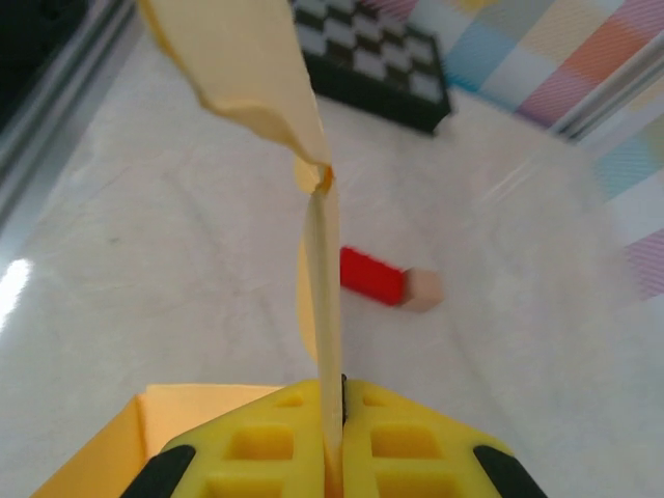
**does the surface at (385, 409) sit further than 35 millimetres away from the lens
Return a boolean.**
True

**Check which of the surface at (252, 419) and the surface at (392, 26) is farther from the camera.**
The surface at (392, 26)

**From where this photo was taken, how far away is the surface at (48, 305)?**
Roughly 266 millimetres

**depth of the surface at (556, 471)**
Roughly 361 millimetres

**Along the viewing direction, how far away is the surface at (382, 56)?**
Roughly 510 millimetres

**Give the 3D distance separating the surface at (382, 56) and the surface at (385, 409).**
Roughly 517 millimetres

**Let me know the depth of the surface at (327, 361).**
Roughly 75 millimetres

